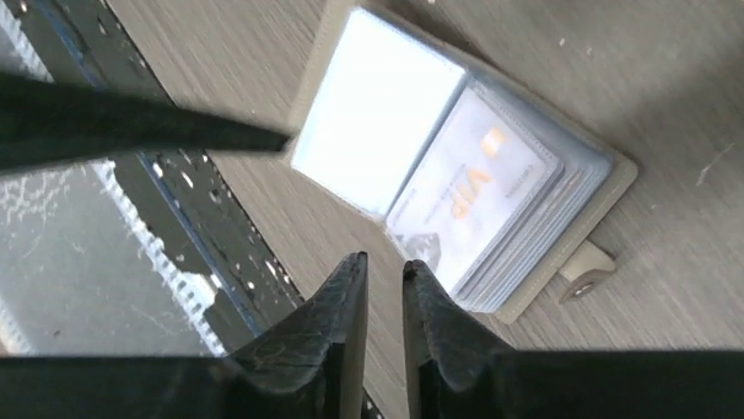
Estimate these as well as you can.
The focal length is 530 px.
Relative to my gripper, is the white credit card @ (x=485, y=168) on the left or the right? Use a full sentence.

The side of the gripper that the white credit card @ (x=485, y=168) is on is the right.

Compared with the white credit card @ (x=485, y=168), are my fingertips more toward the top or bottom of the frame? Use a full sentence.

The fingertips are closer to the bottom edge than the white credit card @ (x=485, y=168).

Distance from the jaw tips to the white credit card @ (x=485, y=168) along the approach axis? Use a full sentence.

Along the tool axis, the white credit card @ (x=485, y=168) sits beyond the tool tip by 8.0 centimeters.

